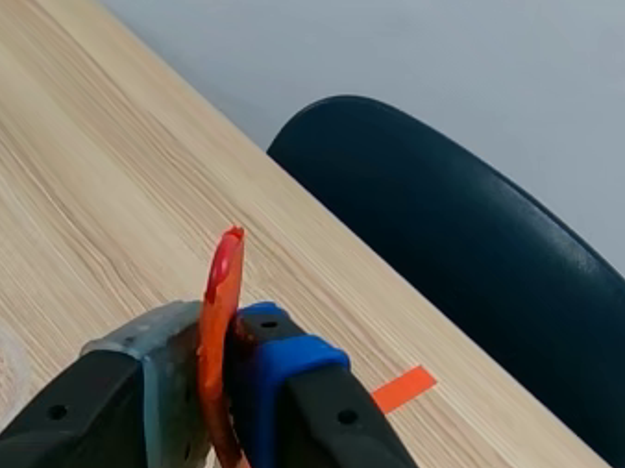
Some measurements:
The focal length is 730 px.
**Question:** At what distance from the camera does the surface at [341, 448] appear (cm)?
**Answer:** Around 8.0 cm.

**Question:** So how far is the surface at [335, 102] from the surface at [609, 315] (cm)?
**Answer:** Around 31.4 cm.

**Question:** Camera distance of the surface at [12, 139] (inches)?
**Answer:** Around 24.7 in.

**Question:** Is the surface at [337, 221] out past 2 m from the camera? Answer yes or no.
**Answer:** No.

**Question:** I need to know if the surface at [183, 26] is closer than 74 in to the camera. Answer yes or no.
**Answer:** Yes.

